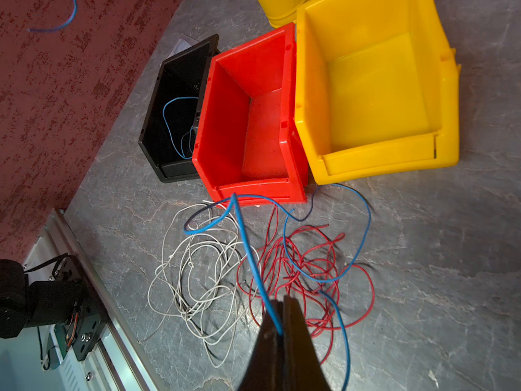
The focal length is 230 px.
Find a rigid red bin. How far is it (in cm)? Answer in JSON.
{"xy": [249, 155], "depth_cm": 32.6}
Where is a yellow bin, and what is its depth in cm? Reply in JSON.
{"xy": [377, 111], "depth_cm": 25.7}
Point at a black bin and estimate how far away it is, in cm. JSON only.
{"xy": [185, 68], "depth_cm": 37.8}
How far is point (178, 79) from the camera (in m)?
0.392
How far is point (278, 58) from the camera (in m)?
0.291
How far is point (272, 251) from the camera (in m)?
0.268
